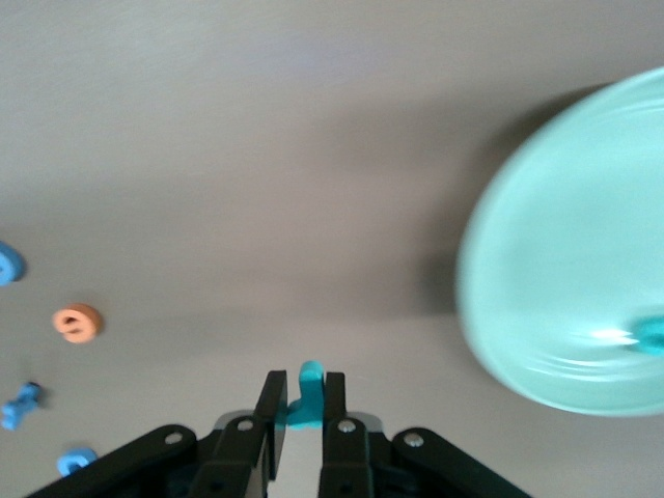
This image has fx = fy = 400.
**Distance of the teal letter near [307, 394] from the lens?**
Roughly 149 millimetres from the viewpoint.

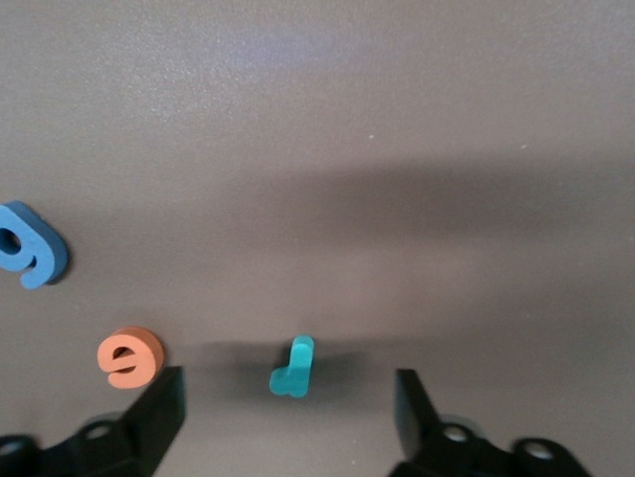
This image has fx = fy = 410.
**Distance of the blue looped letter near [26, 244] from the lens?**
Roughly 160 millimetres from the viewpoint.

